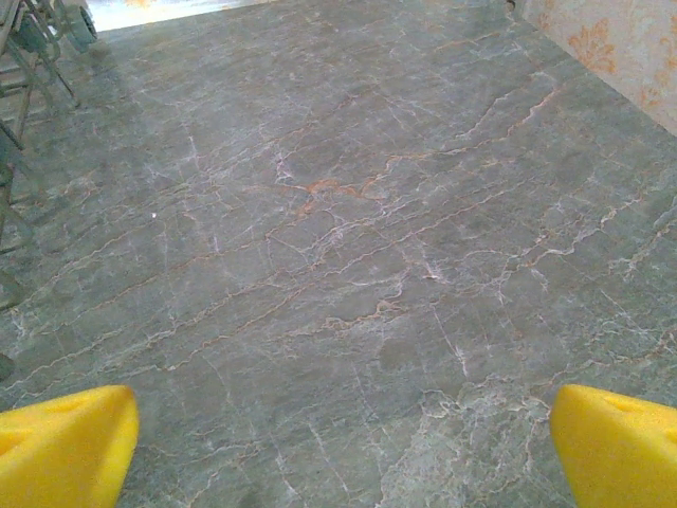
how about the surface at (651, 120), is it farther than 600 millimetres from the camera
Answer: No.
Which of the surface at (220, 308) and the surface at (169, 116) is the camera farther from?
Answer: It would be the surface at (169, 116).
What is the Euclidean distance between the surface at (651, 120) and the surface at (139, 40)?
Answer: Looks like 388 millimetres.
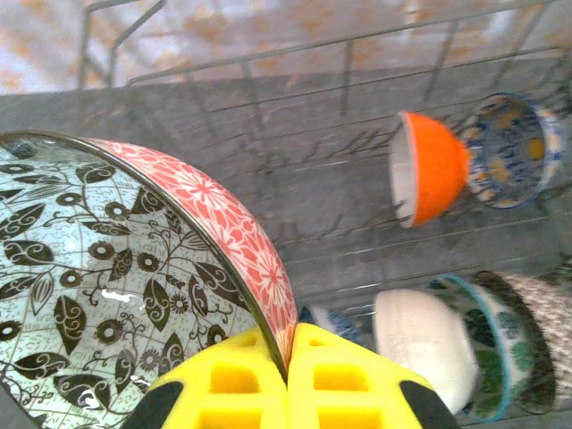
how about the surface at (80, 368), is it farther than 71 millimetres from the camera
Answer: Yes.
Which of the surface at (329, 299) and the surface at (469, 104) is the camera farther from?
Answer: It would be the surface at (469, 104).
What is the Euclidean distance between the surface at (231, 227) and the surface at (130, 29)?
Answer: Looks like 519 millimetres.
